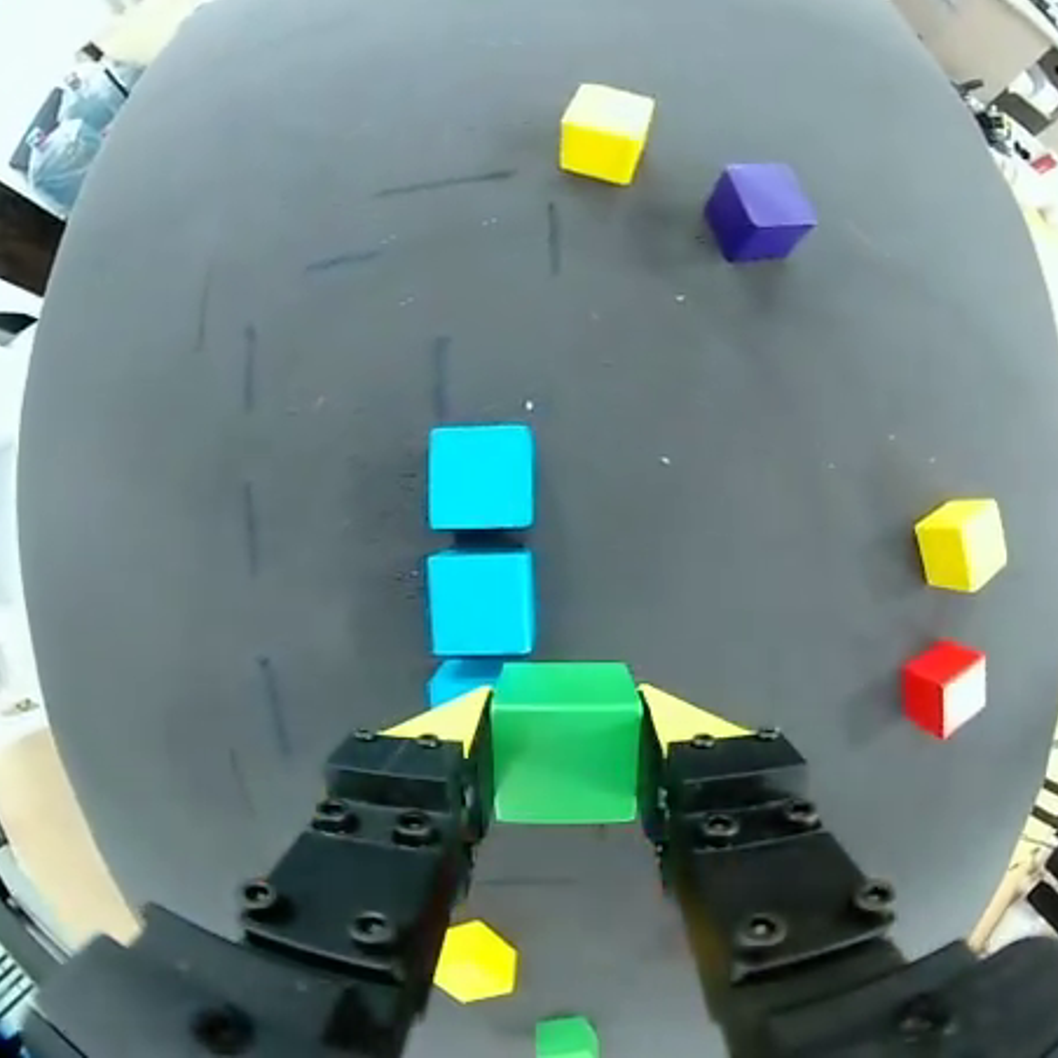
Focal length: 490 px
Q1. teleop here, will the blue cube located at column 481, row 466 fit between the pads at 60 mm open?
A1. Yes.

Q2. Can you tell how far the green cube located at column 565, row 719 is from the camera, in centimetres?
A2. Roughly 9.4 cm from the viewpoint.

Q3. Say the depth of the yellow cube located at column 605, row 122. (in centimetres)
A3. It's about 14.5 cm away.

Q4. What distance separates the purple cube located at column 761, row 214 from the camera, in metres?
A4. Somewhere near 0.147 m.

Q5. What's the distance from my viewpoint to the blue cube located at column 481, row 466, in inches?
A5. That's 5.6 in.

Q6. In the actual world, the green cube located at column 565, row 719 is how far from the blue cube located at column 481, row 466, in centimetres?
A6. Somewhere around 7.7 cm.

